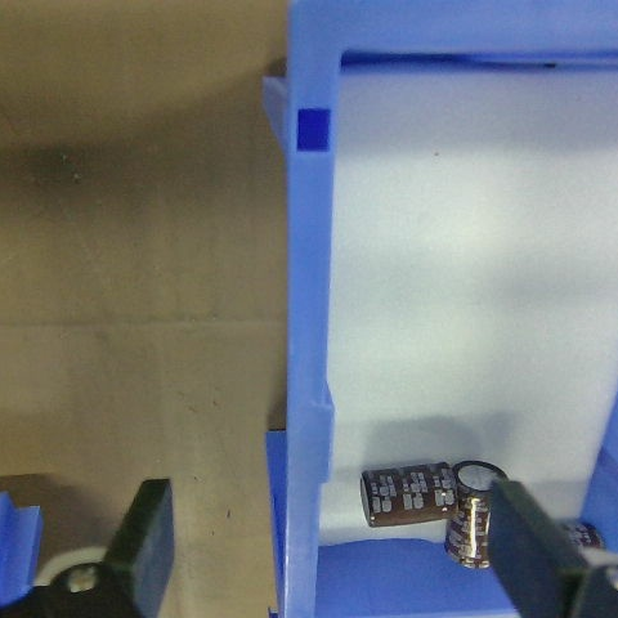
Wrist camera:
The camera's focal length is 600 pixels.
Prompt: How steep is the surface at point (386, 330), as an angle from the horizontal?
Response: 1°

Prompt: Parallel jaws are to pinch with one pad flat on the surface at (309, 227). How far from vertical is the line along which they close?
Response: 10°

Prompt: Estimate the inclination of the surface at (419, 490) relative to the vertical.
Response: 38°

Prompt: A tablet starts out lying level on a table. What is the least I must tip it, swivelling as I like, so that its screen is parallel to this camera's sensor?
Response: 24°

